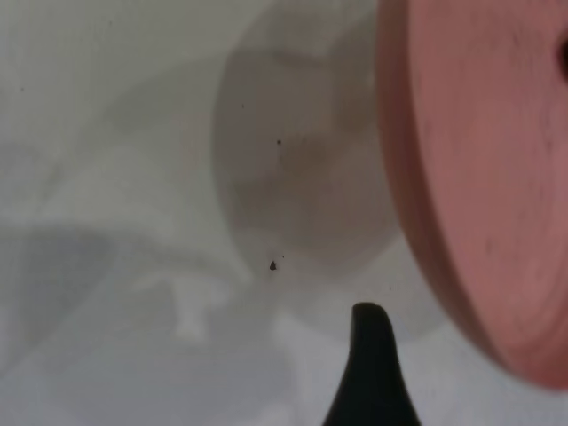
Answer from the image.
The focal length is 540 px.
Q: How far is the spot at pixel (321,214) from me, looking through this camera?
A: 296 millimetres.
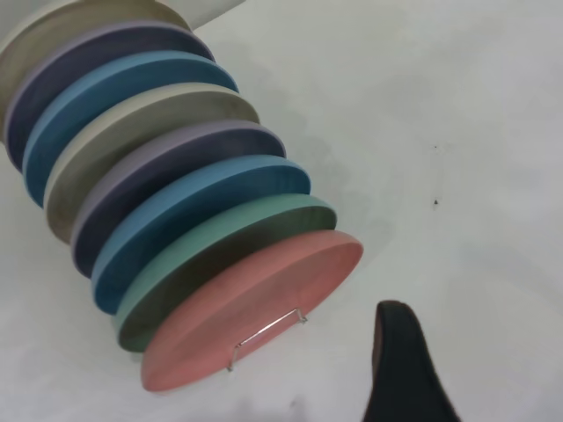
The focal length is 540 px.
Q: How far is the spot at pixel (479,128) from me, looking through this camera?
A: 606 millimetres.
